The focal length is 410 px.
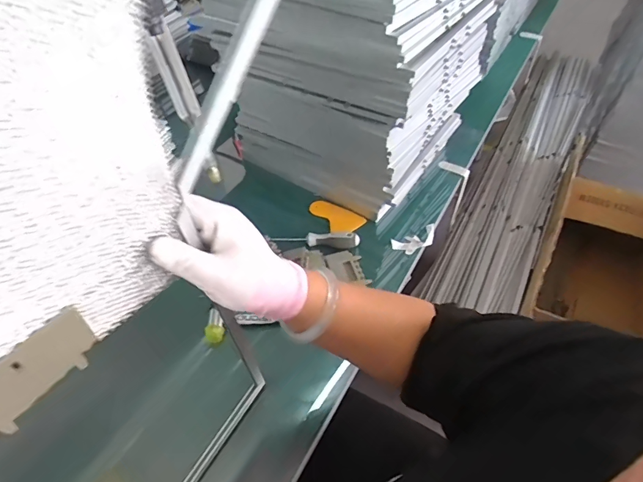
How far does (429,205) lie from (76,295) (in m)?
0.740

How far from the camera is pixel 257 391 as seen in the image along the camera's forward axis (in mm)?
540

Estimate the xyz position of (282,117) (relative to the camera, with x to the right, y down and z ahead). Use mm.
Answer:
(-67, -210, 700)

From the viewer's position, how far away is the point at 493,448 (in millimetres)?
273

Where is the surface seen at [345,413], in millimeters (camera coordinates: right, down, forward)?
(39, 282, 674)

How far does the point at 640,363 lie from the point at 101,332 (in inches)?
13.36

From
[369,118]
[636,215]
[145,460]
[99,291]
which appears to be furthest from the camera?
[636,215]

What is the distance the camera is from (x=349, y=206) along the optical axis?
76.8 cm

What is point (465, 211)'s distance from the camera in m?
0.976

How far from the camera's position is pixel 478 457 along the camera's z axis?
277 mm

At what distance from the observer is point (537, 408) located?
0.858ft

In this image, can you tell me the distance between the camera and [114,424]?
0.654 metres

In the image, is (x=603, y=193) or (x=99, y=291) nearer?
(x=99, y=291)

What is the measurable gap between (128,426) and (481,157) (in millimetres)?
1830

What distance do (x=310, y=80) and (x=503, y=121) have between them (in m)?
1.330

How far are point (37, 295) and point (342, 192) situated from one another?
56.4cm

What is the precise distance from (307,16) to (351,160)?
23.0 cm

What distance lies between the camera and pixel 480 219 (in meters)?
0.947

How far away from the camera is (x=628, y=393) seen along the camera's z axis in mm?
224

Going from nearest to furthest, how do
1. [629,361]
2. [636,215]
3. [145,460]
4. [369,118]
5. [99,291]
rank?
[629,361]
[99,291]
[369,118]
[145,460]
[636,215]

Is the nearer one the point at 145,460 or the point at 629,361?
the point at 629,361

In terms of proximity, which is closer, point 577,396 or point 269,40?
point 577,396

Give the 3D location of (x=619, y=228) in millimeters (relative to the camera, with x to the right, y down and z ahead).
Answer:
(715, -31, 996)
